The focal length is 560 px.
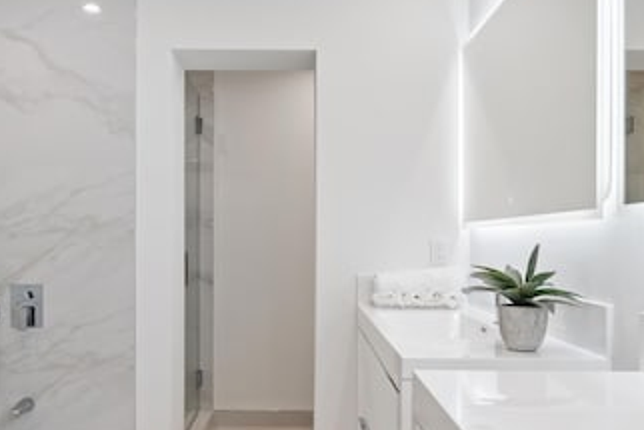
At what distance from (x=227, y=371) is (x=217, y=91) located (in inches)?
70.4

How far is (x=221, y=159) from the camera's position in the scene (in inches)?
141

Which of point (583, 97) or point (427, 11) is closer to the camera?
point (583, 97)

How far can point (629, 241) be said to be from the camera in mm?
1363

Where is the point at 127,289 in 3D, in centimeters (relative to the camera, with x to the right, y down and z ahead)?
(-89, 34, 251)

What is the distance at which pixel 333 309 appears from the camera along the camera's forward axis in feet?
8.26

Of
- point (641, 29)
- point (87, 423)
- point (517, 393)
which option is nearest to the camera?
point (517, 393)

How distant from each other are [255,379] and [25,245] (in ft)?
5.41

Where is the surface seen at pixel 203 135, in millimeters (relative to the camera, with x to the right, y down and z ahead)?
(-734, -483, 3424)

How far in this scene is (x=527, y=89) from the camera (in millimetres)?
1933

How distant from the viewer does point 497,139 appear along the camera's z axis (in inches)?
85.7

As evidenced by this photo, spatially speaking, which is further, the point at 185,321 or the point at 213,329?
the point at 213,329

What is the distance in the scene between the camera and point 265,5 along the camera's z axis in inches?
101

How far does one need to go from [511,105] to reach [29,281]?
218cm

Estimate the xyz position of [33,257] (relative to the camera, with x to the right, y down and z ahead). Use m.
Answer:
(-1.32, 0.20, 2.50)

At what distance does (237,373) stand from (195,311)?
1.88 ft

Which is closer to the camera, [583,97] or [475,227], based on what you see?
[583,97]

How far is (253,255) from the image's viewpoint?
356 cm

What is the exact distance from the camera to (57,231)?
2.51 metres

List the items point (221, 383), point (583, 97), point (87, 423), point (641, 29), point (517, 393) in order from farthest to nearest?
point (221, 383), point (87, 423), point (583, 97), point (641, 29), point (517, 393)

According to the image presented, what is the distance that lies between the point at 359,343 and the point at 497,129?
104cm

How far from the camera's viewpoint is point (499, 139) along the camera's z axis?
7.08 ft

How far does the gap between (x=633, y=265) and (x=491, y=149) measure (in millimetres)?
965
